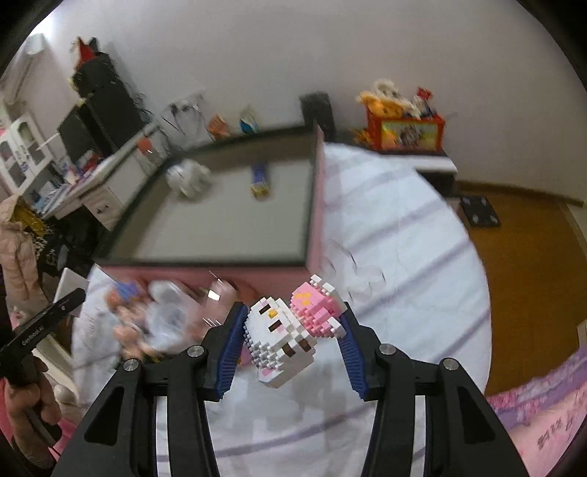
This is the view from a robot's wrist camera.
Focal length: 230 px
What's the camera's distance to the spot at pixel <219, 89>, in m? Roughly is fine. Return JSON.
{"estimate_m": 0.88}

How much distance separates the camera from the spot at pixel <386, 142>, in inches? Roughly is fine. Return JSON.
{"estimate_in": 32}

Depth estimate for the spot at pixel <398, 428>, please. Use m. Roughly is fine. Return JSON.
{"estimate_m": 0.04}

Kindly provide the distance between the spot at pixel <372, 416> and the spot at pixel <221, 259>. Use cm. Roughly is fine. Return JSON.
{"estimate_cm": 16}

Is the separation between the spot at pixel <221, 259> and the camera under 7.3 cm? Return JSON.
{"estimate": false}

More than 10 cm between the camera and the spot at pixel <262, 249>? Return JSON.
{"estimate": true}

